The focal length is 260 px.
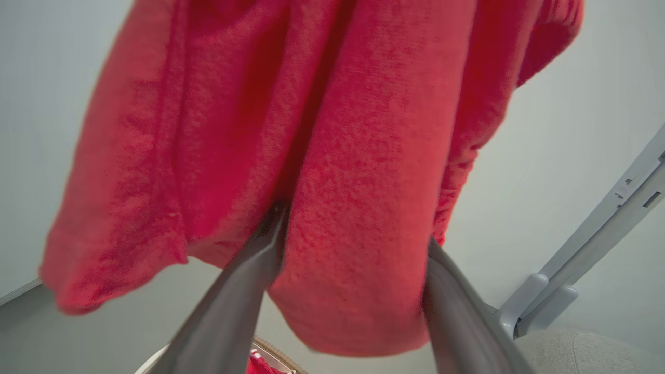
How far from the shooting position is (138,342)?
509 millimetres

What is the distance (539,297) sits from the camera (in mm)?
595

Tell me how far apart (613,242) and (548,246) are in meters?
0.113

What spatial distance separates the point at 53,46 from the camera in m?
0.429

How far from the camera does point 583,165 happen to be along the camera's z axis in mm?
471

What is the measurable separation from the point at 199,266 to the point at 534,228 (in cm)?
82.2

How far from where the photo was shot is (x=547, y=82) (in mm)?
447

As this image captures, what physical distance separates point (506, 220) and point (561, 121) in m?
0.229

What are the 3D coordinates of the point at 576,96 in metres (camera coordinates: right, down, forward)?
(0.436, -0.160, 0.435)

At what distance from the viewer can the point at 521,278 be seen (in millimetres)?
604

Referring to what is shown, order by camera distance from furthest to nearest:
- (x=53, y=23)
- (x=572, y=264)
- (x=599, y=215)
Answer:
(x=572, y=264) → (x=599, y=215) → (x=53, y=23)

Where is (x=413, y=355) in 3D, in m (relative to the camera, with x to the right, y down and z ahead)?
(0.192, 0.398, 0.591)

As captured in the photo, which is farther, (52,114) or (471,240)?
(471,240)

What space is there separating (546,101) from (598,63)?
3.57 inches

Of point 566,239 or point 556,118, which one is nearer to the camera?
point 556,118

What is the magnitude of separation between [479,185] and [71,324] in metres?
0.926

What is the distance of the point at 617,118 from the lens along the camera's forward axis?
0.422 meters

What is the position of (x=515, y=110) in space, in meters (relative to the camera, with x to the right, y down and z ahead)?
(0.355, -0.147, 0.485)

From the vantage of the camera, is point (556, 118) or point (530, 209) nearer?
point (556, 118)

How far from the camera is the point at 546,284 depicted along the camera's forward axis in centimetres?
57.2

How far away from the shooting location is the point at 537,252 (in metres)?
0.567

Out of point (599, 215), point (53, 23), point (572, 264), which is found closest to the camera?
point (53, 23)

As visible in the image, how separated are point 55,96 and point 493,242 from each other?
3.137ft
